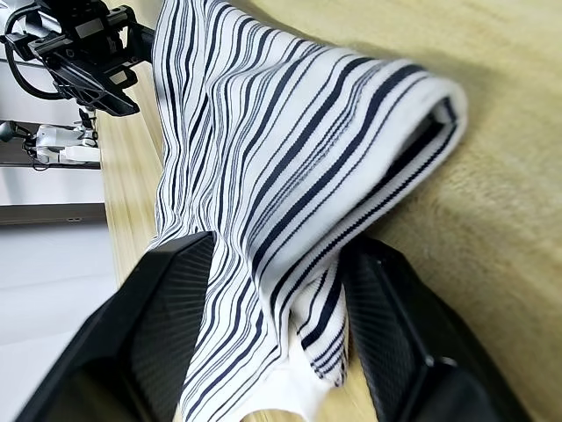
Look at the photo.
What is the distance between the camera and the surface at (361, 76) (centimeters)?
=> 7.5 cm
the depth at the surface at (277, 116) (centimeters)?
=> 10.0 cm
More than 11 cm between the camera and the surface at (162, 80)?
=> Yep
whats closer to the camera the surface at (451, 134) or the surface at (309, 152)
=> The surface at (451, 134)
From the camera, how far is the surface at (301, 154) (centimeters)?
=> 8.9 cm
